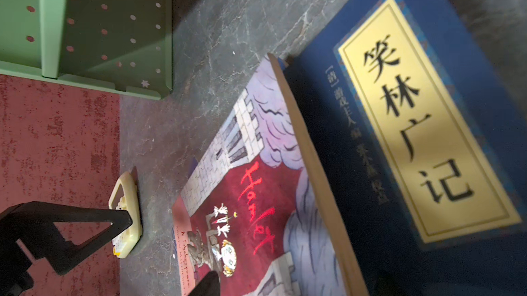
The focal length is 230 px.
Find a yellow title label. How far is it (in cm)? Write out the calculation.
Position in the image: (458, 202)
Edges: (357, 29), (473, 233)
Apparent span = √((473 - 357)² + (233 - 29)²) = 235 px
Real span ≈ 9.1 cm
Distance from the camera = focal length · real span / apparent span = 230 · 9.1 / 235 = 8.9 cm
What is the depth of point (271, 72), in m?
0.12
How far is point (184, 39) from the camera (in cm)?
30.0
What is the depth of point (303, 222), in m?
0.09
